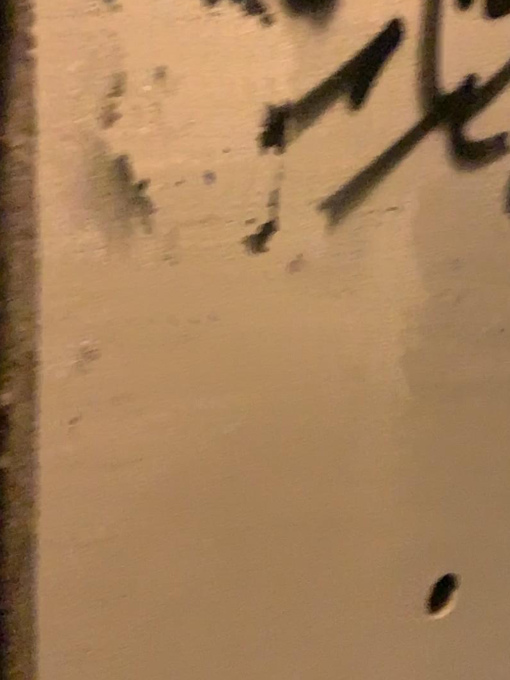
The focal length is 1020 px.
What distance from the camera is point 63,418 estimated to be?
1068mm

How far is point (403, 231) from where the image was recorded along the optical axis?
1284 millimetres

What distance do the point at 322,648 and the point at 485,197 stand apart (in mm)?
653

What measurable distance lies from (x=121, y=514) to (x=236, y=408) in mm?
177

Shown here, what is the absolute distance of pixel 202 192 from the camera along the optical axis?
1081mm

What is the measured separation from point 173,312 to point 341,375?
275 mm

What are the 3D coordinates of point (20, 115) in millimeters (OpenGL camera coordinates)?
(-221, 211, -970)

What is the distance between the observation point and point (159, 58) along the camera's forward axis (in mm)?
1012

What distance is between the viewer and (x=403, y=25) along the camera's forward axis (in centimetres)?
119

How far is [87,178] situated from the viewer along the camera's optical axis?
1.01 m

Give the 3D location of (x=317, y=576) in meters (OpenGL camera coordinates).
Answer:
(0.08, -0.31, -1.37)

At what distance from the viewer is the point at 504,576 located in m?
1.65

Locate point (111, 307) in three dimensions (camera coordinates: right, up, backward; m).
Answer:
(-0.15, 0.03, -1.06)

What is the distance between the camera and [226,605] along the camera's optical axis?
50.1 inches

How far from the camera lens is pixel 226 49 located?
1063mm
